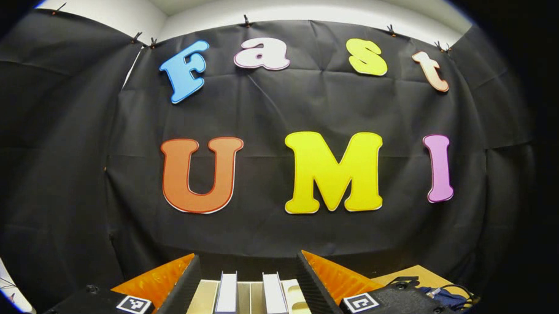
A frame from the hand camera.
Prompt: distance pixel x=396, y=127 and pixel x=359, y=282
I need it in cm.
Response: ~73.7 centimetres

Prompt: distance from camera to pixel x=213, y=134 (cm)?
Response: ~63.6 centimetres

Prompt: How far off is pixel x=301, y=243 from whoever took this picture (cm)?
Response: ~58.4 centimetres

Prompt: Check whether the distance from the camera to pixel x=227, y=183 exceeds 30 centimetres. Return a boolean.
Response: true

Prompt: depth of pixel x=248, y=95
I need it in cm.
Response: ~68.0 centimetres

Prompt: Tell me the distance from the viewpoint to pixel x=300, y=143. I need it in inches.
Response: ~24.6 inches

